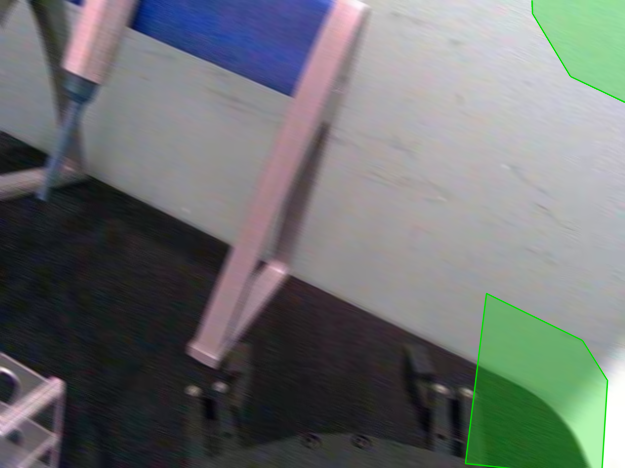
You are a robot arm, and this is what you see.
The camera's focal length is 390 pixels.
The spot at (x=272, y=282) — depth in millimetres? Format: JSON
{"estimate_mm": 405}
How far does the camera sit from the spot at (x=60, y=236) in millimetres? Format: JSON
{"estimate_mm": 369}
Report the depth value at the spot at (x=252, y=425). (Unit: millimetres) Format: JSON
{"estimate_mm": 270}
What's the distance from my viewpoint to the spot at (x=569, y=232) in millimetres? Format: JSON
{"estimate_mm": 361}
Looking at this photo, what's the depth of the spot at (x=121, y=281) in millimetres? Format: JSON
{"estimate_mm": 346}
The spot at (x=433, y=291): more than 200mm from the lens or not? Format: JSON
{"estimate": true}
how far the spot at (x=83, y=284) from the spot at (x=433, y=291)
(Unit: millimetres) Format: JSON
{"estimate_mm": 340}
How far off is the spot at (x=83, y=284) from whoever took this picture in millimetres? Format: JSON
{"estimate_mm": 327}
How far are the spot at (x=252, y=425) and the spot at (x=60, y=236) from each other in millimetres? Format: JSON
{"estimate_mm": 261}
